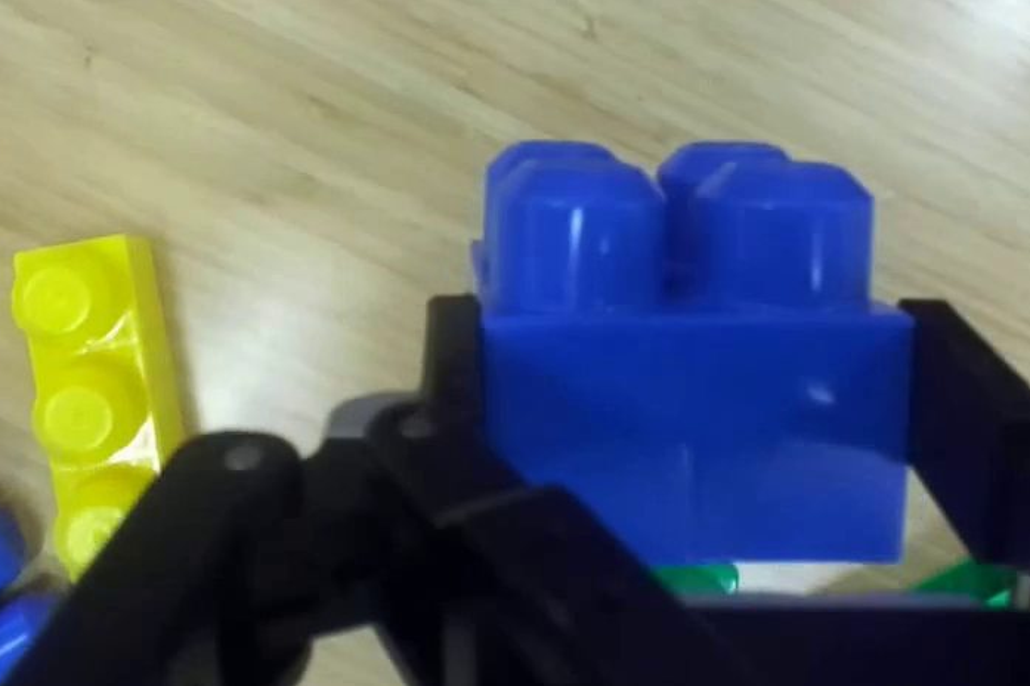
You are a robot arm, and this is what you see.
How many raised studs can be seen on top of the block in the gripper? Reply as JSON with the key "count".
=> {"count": 4}
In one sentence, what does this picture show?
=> It shows a close-up of a black gripper holding a blue toy block over a light wooden surface, with other colourful pieces nearby.
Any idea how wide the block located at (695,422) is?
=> About 6.0cm.
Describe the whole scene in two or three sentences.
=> A black gripper is holding a blue toy building block above a light wood-grain surface. A yellow block with a row of studs lies to the left, with parts of blue objects at the lower left edge. Bits of green show below the held block.
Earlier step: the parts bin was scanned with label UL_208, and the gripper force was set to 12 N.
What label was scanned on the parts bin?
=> The parts bin's label was UL_208.
